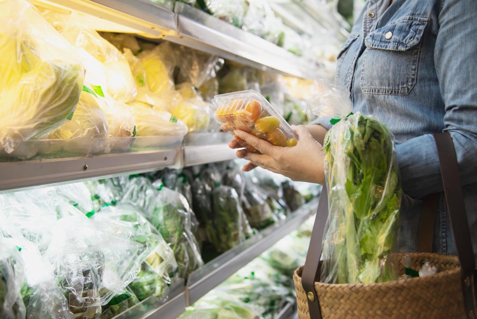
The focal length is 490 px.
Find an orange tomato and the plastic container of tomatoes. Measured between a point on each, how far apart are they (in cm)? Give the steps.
Orange tomato: pixel (249, 112), depth ≈ 84.8 cm
Plastic container of tomatoes: pixel (252, 118), depth ≈ 85.5 cm
Gap across the image ≈ 1.3 cm
Depth gap = 85.5 − 84.8 = 0.7 cm
Distance = √(gap across the image² + depth gap²) = √(1.3² + 0.7²) = 1.5 cm
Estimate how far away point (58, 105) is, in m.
0.741
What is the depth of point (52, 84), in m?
0.731
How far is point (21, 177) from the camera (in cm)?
73.8
